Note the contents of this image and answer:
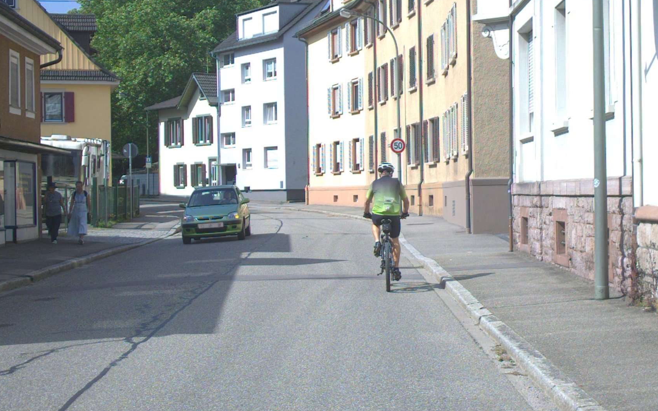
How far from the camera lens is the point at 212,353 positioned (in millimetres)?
11840

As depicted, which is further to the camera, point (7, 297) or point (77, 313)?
point (7, 297)

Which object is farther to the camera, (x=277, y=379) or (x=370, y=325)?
(x=370, y=325)

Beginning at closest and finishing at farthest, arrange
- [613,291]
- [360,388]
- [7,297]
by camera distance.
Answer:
[360,388] → [613,291] → [7,297]

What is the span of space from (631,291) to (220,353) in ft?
17.2

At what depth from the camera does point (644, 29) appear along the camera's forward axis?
13.9 m

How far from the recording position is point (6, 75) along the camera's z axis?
102 ft

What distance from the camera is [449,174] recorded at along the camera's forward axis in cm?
4596

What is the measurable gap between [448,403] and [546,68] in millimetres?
13240

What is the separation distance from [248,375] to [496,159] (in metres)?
23.7

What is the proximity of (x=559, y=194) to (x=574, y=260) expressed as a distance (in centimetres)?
166

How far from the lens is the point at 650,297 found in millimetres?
13799

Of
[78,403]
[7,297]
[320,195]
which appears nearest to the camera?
[78,403]

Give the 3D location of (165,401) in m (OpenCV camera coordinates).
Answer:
(-1.15, 1.36, 9.38)

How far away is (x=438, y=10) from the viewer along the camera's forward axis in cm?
4747

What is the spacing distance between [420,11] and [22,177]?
2149cm

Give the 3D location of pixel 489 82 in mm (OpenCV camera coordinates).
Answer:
(4039, -3064, 33473)

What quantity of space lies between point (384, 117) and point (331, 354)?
49025 mm

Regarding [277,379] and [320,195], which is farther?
[320,195]

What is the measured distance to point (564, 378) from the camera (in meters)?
9.71

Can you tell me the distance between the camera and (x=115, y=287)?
20.0 m

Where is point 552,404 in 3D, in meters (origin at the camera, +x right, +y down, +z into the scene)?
(1.54, 1.37, 9.23)

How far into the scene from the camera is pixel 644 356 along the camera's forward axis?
1043 centimetres
